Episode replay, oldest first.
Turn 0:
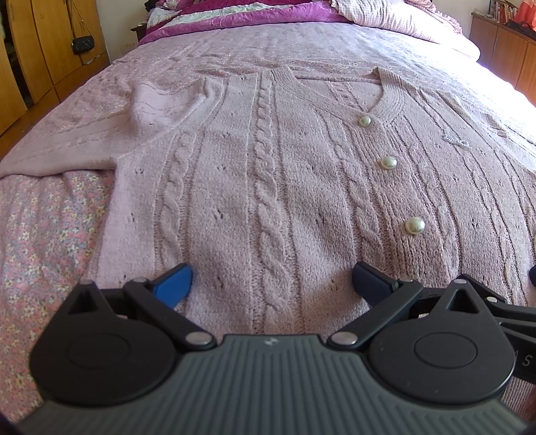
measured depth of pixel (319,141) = 22.3cm.
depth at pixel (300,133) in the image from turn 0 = 23.1cm.
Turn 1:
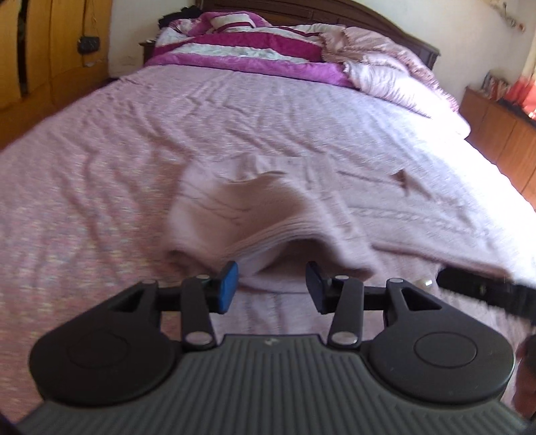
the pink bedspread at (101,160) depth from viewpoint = 31.0cm.
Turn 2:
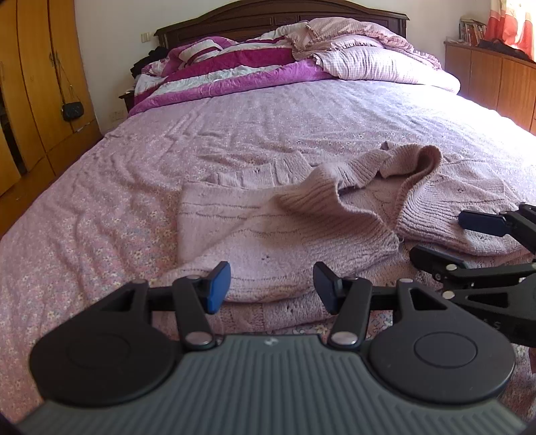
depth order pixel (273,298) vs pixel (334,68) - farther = Pixel (334,68).
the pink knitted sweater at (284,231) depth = 22.5cm.
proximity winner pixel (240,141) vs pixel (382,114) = Pixel (240,141).
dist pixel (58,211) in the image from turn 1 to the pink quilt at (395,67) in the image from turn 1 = 149.4cm.
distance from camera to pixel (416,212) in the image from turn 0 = 16.5cm.
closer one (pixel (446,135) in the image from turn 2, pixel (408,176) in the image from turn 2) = Pixel (408,176) in the image from turn 2.
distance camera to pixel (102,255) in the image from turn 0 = 14.5cm.
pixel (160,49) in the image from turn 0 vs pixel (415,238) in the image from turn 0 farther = Pixel (160,49) in the image from turn 0.
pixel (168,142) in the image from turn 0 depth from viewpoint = 23.2cm.
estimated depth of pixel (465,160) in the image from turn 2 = 30.7cm.
